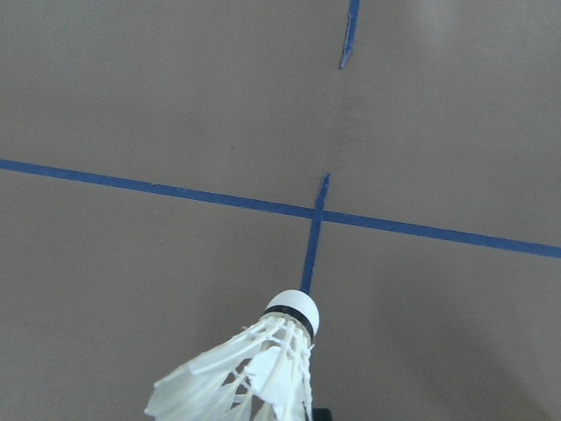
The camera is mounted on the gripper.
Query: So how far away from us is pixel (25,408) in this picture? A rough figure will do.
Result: 399 mm
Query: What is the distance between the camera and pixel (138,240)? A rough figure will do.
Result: 405 mm
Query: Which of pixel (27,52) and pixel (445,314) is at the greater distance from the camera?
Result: pixel (27,52)
